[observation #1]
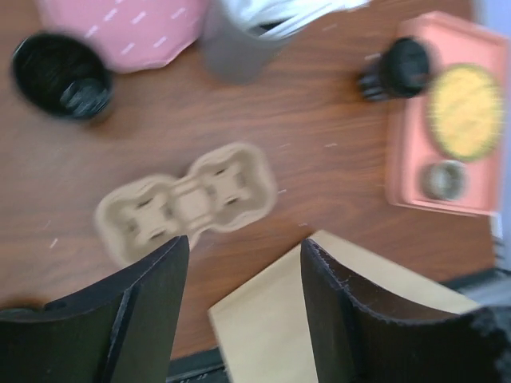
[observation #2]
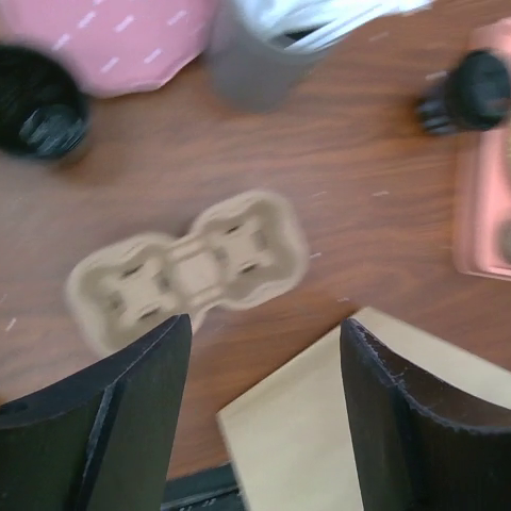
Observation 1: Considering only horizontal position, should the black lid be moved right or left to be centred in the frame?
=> left
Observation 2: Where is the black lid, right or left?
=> right
